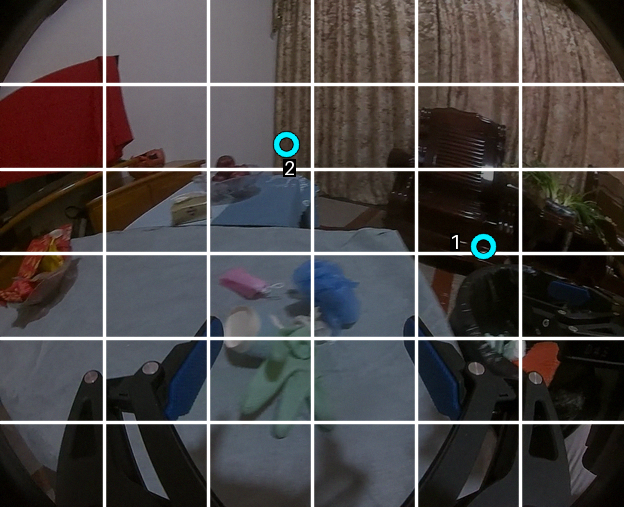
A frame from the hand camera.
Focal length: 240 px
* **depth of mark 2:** 238.1 centimetres
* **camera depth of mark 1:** 107.2 centimetres
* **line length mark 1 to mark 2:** 212.4 centimetres
